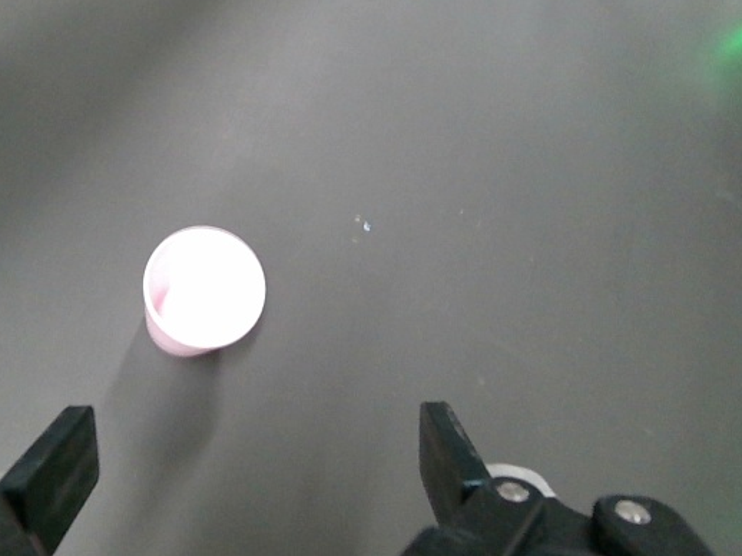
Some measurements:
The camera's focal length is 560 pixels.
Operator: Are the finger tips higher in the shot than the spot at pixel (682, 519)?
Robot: Yes.
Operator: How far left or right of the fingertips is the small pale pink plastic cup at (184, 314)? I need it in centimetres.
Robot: Just about 7.2 centimetres left.
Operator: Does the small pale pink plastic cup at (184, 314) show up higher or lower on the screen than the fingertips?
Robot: The small pale pink plastic cup at (184, 314) is higher in the 2D image.
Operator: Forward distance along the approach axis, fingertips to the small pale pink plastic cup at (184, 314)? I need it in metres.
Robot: Approximately 0.246 metres.
